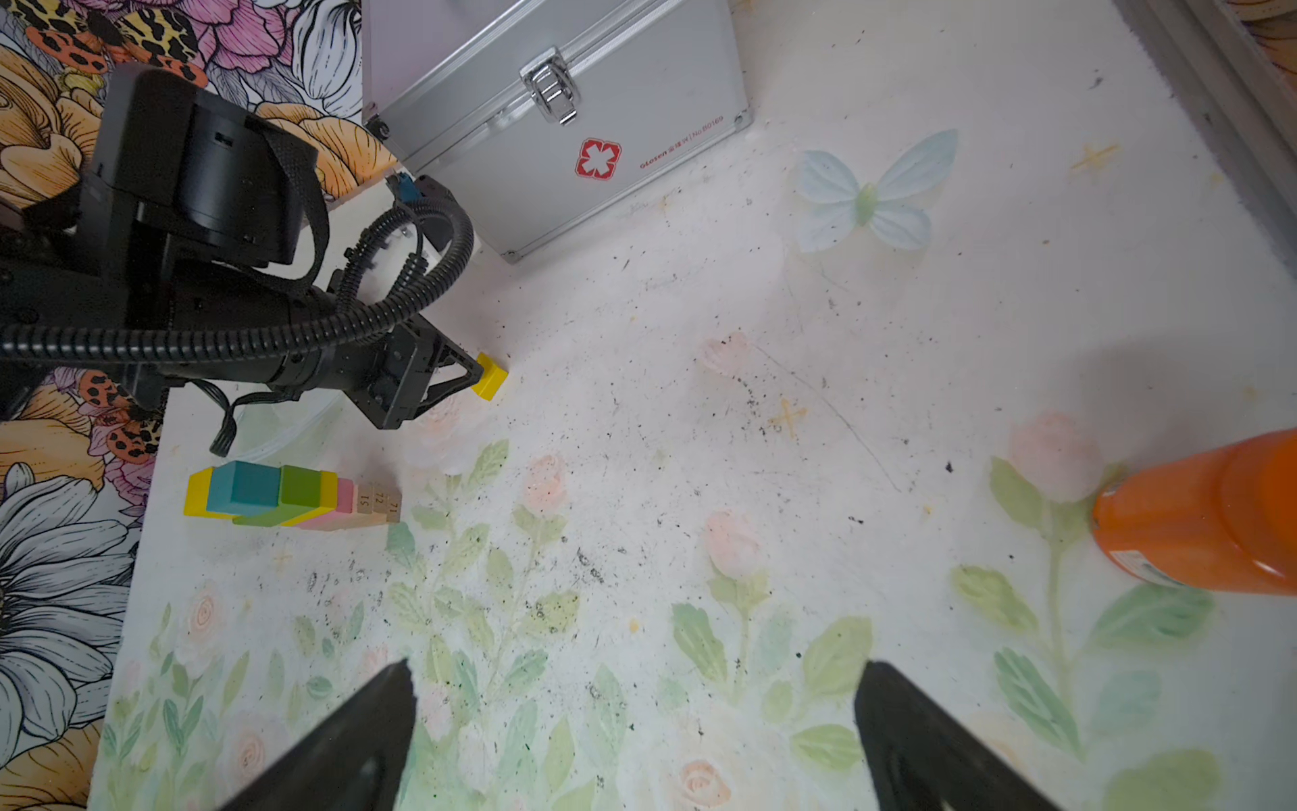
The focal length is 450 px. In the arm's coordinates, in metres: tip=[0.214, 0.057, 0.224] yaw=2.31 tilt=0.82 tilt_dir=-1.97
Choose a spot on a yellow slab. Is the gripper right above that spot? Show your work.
Yellow slab: pixel (326, 508)
Where the gripper would land: (771, 600)
Error right in the picture ~ -0.345 m
Error up in the picture ~ 0.063 m
Picture right, in the arm's axes = (cos(yaw), sin(yaw)) = (cos(2.31), sin(2.31)) = (-0.674, 0.739)
Picture up, in the arm's axes = (-sin(yaw), cos(yaw)) = (-0.739, -0.674)
Move = error right * picture right + error up * picture up = -0.345 * (-0.674, 0.739) + 0.063 * (-0.739, -0.674) = (0.186, -0.297) m
New position = tip + move = (0.214, 0.057) + (0.186, -0.297) = (0.400, -0.240) m
Length of the move = sqrt(0.186**2 + (-0.297)**2) = 0.350 m
Lined up (within 0.02 m)? 0.350 >= 0.02, so no
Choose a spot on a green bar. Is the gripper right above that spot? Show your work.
Green bar: pixel (299, 480)
Where the gripper would land: (771, 600)
Error right in the picture ~ -0.347 m
Error up in the picture ~ 0.082 m
Picture right, in the arm's axes = (cos(yaw), sin(yaw)) = (cos(2.31), sin(2.31)) = (-0.674, 0.739)
Picture up, in the arm's axes = (-sin(yaw), cos(yaw)) = (-0.739, -0.674)
Move = error right * picture right + error up * picture up = -0.347 * (-0.674, 0.739) + 0.082 * (-0.739, -0.674) = (0.173, -0.312) m
New position = tip + move = (0.214, 0.057) + (0.173, -0.312) = (0.387, -0.255) m
Length of the move = sqrt(0.173**2 + (-0.312)**2) = 0.357 m
Lined up (within 0.02 m)? 0.357 >= 0.02, so no
